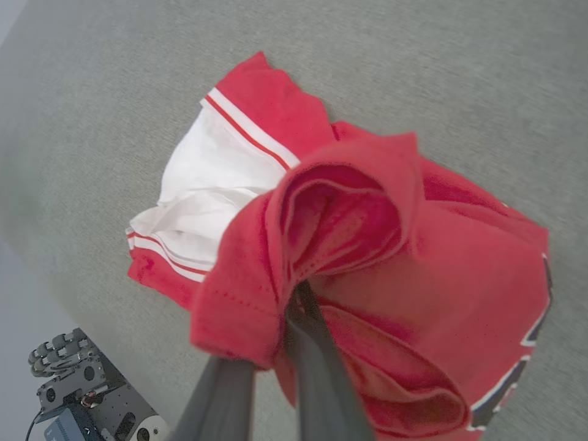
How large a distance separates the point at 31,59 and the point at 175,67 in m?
0.275

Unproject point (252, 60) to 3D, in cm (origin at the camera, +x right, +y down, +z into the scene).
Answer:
(-3.3, -12.5, 24.3)

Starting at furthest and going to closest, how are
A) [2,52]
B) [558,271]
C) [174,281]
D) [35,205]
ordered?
[2,52] → [35,205] → [174,281] → [558,271]

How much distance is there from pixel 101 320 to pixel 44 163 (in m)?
0.206

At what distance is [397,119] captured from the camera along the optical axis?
214 millimetres

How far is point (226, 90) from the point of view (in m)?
0.228

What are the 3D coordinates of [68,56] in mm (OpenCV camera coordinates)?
(-275, -201, 358)

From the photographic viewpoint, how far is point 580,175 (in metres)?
0.179

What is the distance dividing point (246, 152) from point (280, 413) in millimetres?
186

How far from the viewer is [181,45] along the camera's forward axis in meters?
0.294

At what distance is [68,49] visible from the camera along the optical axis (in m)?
0.361

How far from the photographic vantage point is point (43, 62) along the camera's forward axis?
378 mm

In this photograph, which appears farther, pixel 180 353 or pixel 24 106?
pixel 24 106

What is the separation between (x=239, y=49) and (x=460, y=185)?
0.696 feet

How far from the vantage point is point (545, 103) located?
0.637ft

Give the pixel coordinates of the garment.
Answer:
(401, 244)

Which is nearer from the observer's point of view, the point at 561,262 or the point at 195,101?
the point at 561,262

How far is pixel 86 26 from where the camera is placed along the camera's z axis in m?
0.360
